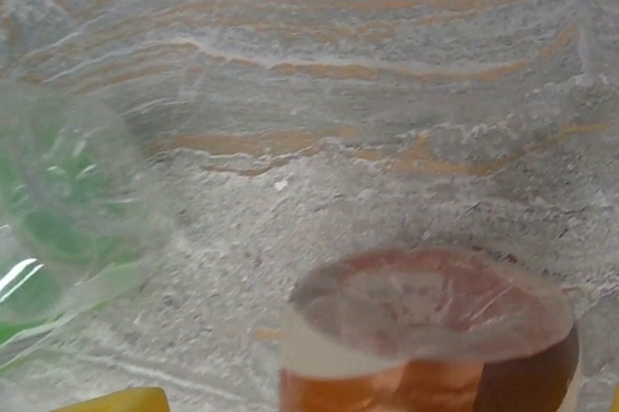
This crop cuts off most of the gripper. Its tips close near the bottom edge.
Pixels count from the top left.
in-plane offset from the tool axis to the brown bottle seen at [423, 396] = right 5 mm, then up 12 mm
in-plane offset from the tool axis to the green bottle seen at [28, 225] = left 79 mm, then up 22 mm
